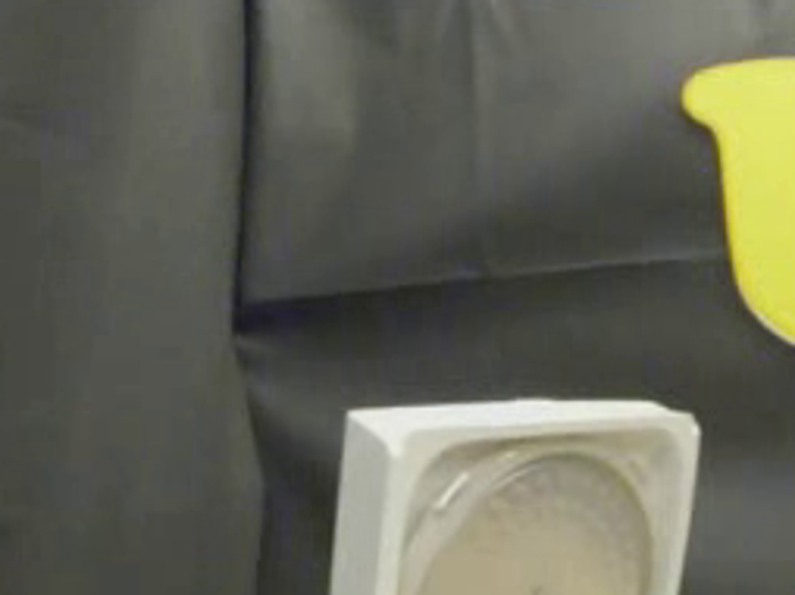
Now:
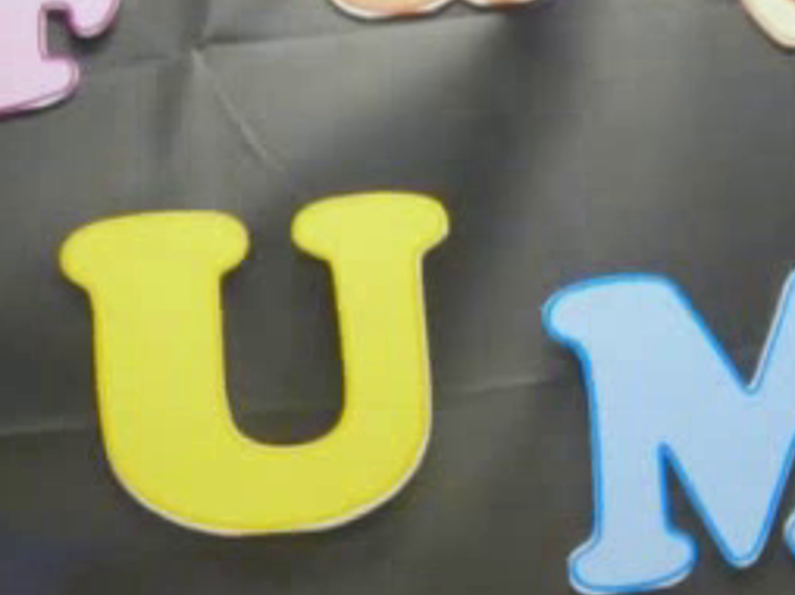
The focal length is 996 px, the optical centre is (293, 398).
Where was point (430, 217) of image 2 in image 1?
out of view
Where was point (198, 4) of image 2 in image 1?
out of view
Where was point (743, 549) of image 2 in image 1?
out of view
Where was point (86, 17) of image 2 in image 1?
out of view
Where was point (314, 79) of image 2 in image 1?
out of view
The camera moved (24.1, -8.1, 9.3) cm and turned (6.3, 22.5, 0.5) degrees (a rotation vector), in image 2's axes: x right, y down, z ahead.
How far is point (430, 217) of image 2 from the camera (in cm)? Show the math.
Same point in image 1: out of view, so can't triangulate
Estimated depth ≈ 94.5 cm
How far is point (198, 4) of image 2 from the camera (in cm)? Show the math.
Same point in image 1: out of view, so can't triangulate
Estimated depth ≈ 104.9 cm
